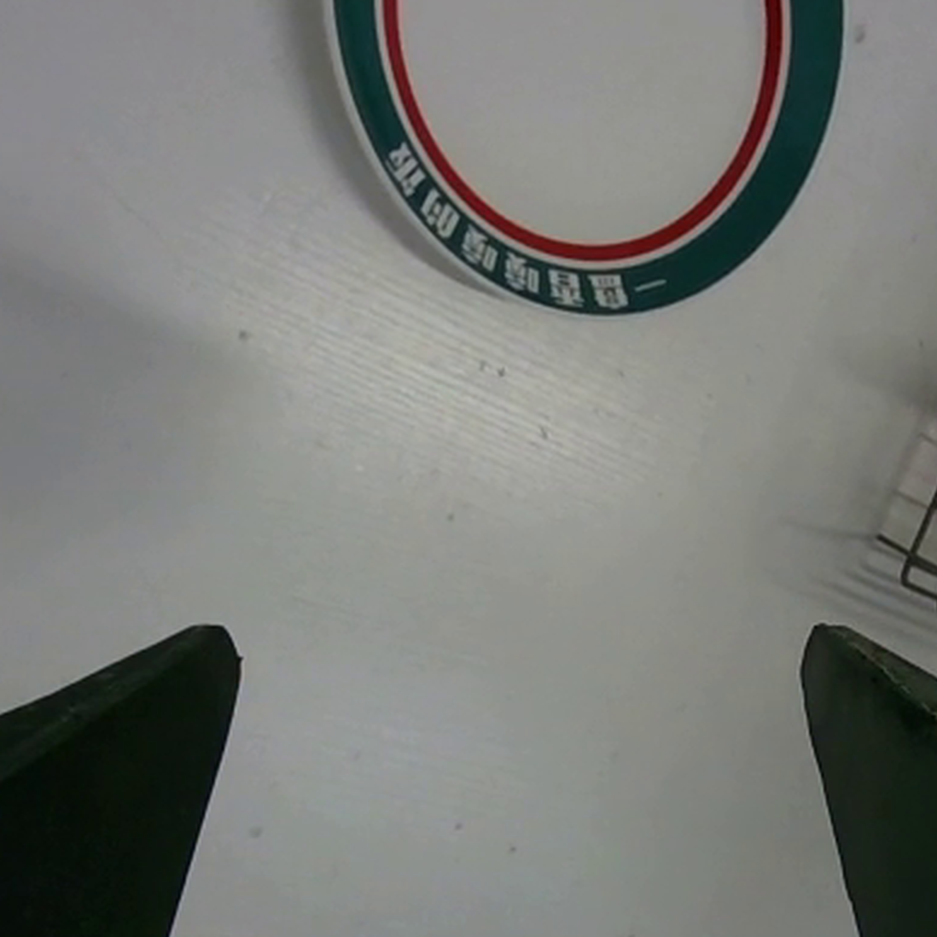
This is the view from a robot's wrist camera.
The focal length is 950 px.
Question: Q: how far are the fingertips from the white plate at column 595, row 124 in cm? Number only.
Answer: 24.9

